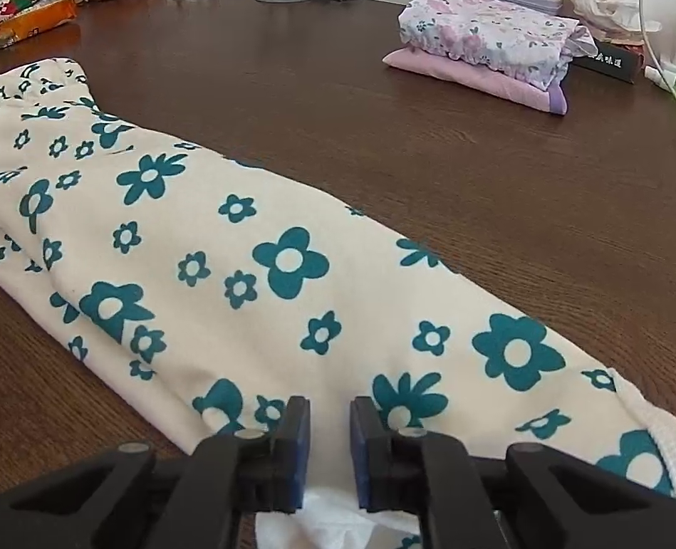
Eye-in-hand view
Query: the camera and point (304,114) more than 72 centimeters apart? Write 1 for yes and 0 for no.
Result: 0
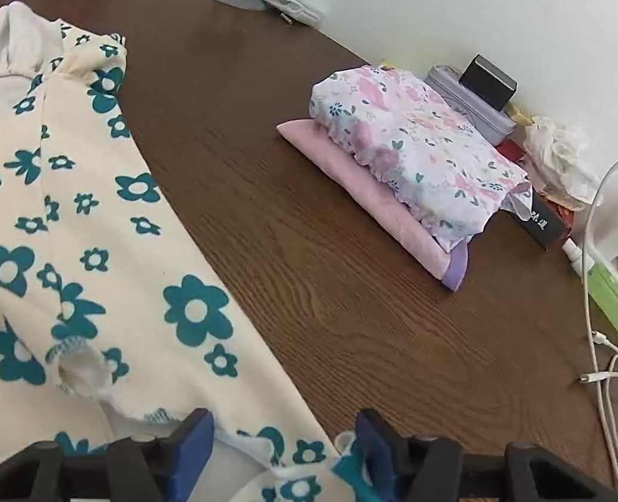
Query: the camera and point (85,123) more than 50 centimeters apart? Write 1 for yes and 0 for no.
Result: 0
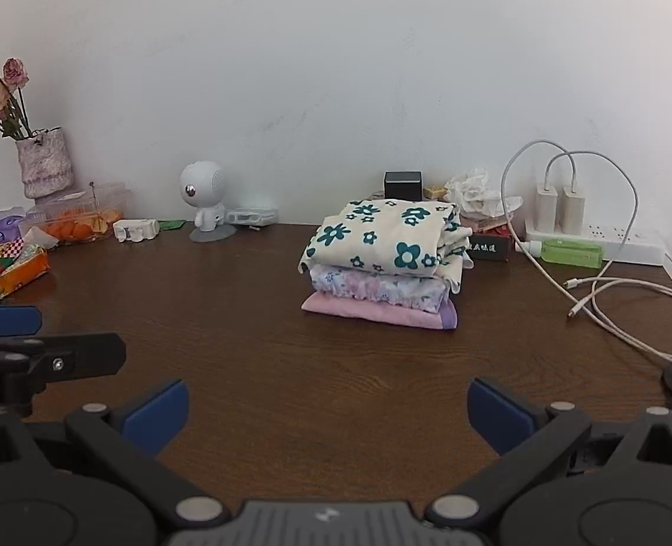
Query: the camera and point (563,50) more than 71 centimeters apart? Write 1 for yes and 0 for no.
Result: 0
